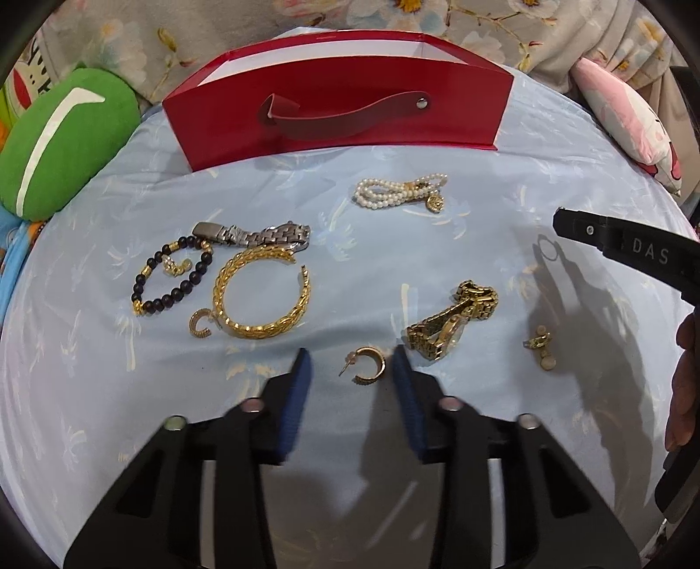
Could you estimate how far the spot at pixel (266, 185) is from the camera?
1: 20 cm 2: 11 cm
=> 1
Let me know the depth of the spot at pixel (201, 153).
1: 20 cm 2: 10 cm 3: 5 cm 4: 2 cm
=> 1
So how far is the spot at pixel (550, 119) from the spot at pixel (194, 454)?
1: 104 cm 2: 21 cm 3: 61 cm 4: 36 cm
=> 3
